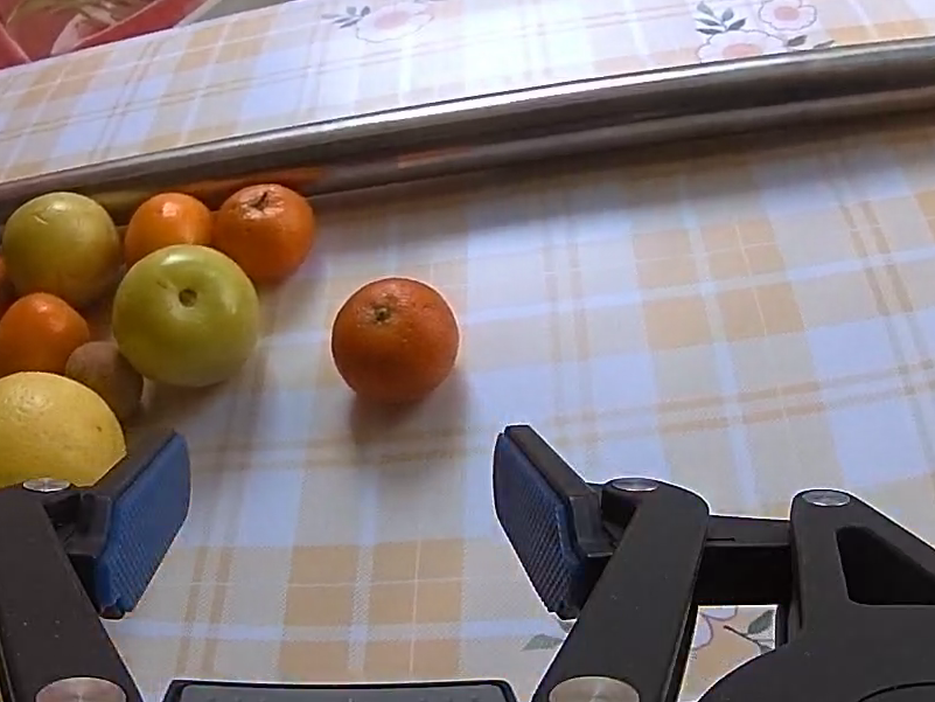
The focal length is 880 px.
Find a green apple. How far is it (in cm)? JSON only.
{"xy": [188, 327], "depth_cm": 26.6}
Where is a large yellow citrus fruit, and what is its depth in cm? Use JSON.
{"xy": [26, 426], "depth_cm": 23.5}
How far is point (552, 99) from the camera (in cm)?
30.2
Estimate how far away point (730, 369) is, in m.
0.237
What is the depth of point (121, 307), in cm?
27.4
